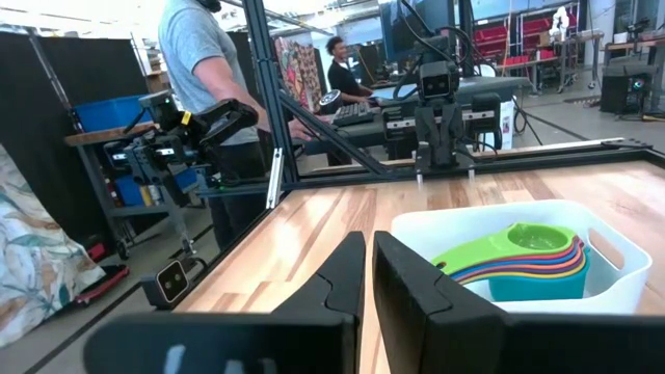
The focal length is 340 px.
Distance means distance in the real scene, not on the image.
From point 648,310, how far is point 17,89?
2991mm

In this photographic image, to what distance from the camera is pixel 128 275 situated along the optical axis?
240.6 cm

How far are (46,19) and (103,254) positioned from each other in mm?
1961

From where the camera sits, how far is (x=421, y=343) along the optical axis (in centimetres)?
6.5

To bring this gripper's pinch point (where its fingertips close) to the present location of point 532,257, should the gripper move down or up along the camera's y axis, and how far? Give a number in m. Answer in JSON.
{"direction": "down", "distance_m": 0.040}

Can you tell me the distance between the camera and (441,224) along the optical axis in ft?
1.267

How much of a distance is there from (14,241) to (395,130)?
2377 millimetres

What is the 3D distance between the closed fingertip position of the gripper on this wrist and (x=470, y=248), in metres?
0.237

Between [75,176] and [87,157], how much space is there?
15.7 cm

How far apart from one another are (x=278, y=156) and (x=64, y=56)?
2.628 m

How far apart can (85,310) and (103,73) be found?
6.141ft

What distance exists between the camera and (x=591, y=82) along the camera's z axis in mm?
4103

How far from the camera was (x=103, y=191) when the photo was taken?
251.4 centimetres

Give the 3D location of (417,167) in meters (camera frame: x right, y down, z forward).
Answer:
(0.179, -0.049, 0.747)

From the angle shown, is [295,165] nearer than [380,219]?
No

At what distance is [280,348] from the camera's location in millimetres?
33

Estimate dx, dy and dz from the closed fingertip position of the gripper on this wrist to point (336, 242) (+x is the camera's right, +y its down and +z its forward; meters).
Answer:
(-0.012, 0.066, 0.426)

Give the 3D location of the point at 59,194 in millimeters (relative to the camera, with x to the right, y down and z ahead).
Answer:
(-1895, 34, 2255)

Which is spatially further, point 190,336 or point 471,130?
point 471,130

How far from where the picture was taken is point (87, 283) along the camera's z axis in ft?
7.352

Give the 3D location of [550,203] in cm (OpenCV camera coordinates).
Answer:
(23.2, 1.4, 36.0)

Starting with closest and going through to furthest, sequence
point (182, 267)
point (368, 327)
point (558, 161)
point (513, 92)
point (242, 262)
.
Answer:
point (368, 327) < point (182, 267) < point (242, 262) < point (558, 161) < point (513, 92)

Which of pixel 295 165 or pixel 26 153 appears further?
pixel 26 153

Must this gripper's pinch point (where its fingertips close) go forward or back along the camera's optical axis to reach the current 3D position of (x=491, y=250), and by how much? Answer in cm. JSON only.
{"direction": "forward", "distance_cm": 19.2}

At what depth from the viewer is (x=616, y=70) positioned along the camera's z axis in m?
3.684

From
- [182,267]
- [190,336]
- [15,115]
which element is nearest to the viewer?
[190,336]

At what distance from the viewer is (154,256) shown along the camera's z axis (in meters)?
2.634
